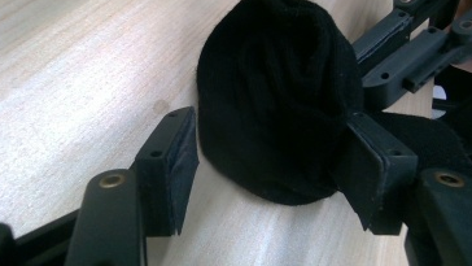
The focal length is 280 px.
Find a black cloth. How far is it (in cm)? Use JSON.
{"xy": [280, 94], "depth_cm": 8.4}
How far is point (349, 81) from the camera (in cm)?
8.6
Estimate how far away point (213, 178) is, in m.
0.109
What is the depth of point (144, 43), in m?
0.116
